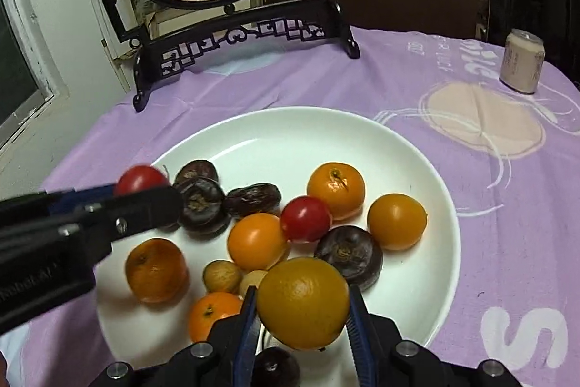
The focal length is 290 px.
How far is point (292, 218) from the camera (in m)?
0.169
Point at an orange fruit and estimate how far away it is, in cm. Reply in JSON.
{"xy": [304, 302], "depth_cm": 9.6}
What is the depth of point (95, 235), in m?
0.078
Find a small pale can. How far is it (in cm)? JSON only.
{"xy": [522, 62], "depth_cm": 28.4}
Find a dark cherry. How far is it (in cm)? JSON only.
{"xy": [275, 374], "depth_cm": 12.7}
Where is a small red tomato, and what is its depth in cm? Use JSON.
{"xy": [305, 219], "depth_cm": 16.8}
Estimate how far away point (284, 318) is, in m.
0.097
